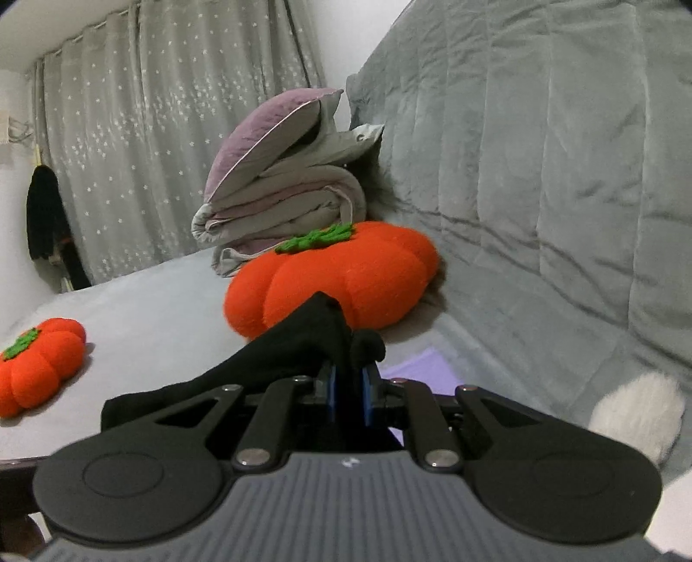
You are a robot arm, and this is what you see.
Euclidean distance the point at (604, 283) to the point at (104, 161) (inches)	112.0
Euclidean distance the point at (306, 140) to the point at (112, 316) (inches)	32.0
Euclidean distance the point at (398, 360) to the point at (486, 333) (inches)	4.5
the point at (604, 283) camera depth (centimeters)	23.2
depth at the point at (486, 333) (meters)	0.365
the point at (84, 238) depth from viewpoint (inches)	77.3
